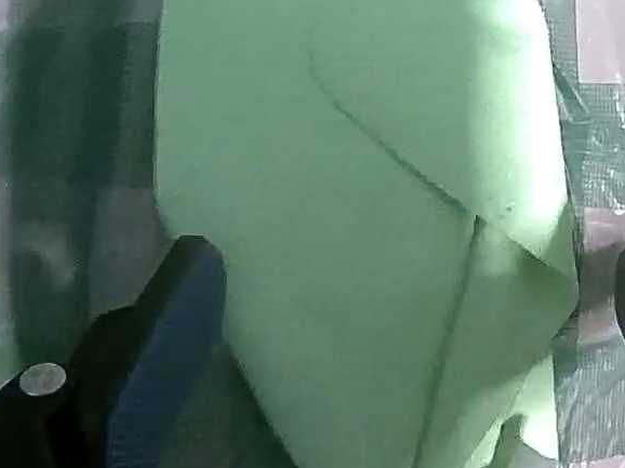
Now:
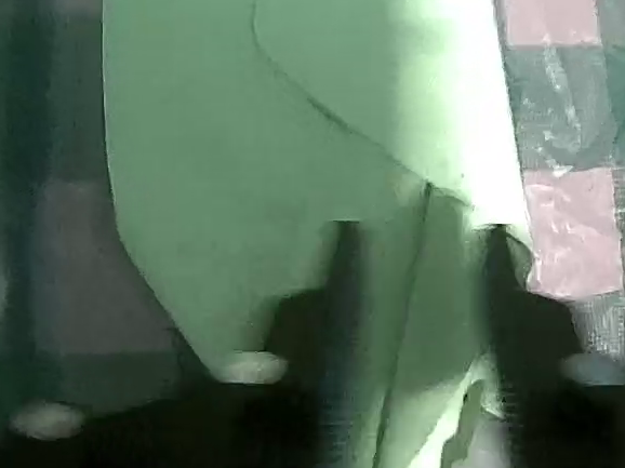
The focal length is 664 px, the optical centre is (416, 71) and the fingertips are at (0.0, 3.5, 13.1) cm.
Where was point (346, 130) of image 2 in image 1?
[395, 158]
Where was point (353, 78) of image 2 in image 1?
[405, 107]
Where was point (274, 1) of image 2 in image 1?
[333, 25]
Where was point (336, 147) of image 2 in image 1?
[385, 174]
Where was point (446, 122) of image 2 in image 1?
[493, 157]
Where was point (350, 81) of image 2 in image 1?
[403, 110]
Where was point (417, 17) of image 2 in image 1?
[471, 50]
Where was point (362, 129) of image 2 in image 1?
[411, 158]
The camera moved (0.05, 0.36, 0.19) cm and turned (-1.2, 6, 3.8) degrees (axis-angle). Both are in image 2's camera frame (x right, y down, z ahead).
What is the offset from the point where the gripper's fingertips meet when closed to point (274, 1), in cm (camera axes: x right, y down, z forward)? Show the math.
Match in image 1: (333, 25)
Lens distortion: too large to triangulate
Estimated depth: about 14.4 cm
Right of the camera = (x - centre x) * depth / focal length = (274 - 416) * 14.4 / 664 = -3.1 cm
Down from the camera = (y - centre y) * depth / focal length = (1 - 71) * 14.4 / 664 = -1.5 cm
From the fingertips = (right, down, depth) - fingertips = (-3.1, -1.5, 14.4) - (0.0, 3.5, 13.1) = (-3.1, -5.0, 1.3) cm
Would closing now pinch that exact spot? no
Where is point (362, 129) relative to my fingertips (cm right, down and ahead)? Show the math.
Match in image 1: (411, 158)
Lens distortion: too large to triangulate
Estimated depth: about 14.8 cm
Right of the camera = (x - centre x) * depth / focal length = (362 - 416) * 14.8 / 664 = -1.2 cm
Down from the camera = (y - centre y) * depth / focal length = (129 - 71) * 14.8 / 664 = 1.3 cm
From the fingertips = (right, down, depth) - fingertips = (-1.2, 1.3, 14.8) - (0.0, 3.5, 13.1) = (-1.2, -2.2, 1.7) cm
Would closing now pinch that exact spot? no
